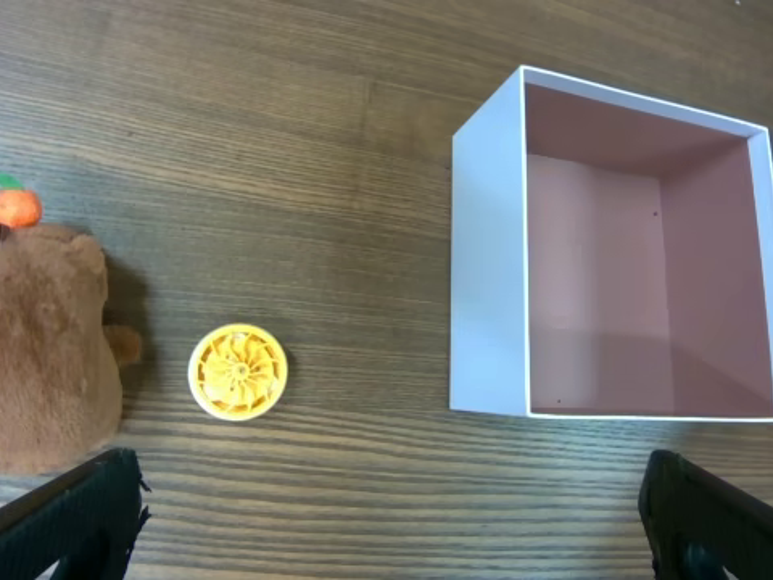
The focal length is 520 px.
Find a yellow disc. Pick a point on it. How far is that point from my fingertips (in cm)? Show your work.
Where the fingertips would meet: at (389, 476), depth ~ 9.5 cm
Yellow disc: at (237, 361), depth ~ 27.5 cm
Ahead = object depth - fingertip depth = 27.5 - 9.5 = 18.0 cm
Right of the fingertips ~ -8.2 cm
Down from the fingertips ~ 0.3 cm
Straight-line distance = sqrt(ahead**2 + right**2 + down**2) = sqrt(18.0**2 + (-8.2)**2 + 0.3**2) = 19.8 cm
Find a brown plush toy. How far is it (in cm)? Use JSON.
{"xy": [12, 355], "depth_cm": 19.7}
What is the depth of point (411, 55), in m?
0.37
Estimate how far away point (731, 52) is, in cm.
48.6
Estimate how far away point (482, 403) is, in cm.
29.9
